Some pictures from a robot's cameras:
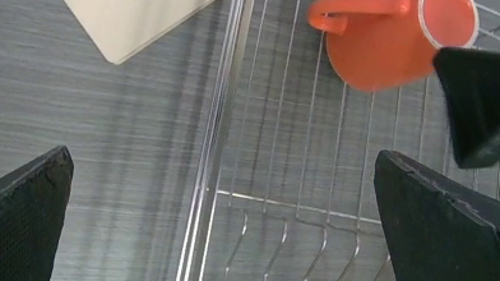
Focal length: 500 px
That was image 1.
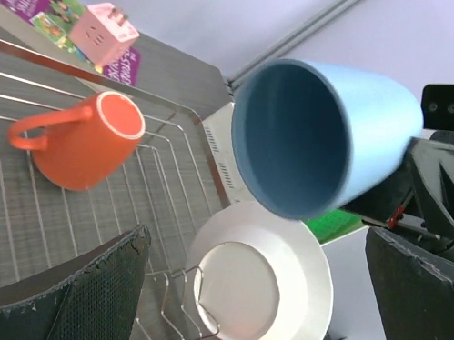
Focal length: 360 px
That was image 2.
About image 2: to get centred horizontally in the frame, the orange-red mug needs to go right.
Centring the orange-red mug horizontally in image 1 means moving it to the left.
